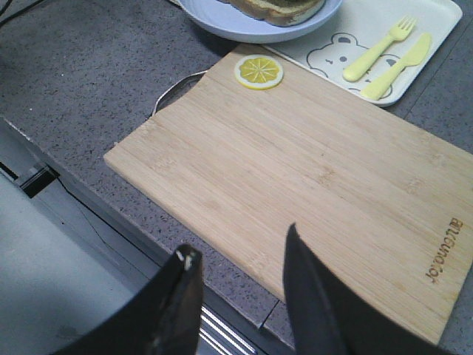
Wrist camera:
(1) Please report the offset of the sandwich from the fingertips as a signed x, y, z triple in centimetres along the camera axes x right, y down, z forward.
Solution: (5.2, -22.8, 34.4)
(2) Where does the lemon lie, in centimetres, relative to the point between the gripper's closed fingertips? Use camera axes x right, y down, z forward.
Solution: (2.6, -14.6, 31.5)
